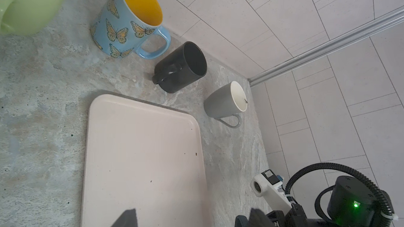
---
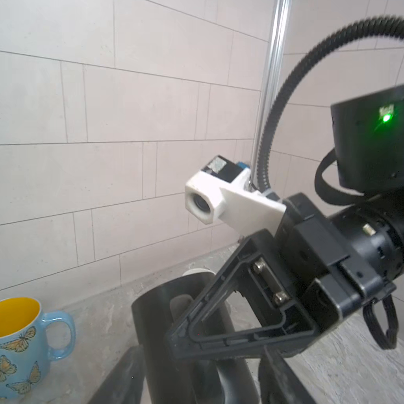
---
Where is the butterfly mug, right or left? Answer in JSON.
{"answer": "left"}
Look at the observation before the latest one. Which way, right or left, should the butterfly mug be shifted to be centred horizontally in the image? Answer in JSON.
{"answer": "right"}
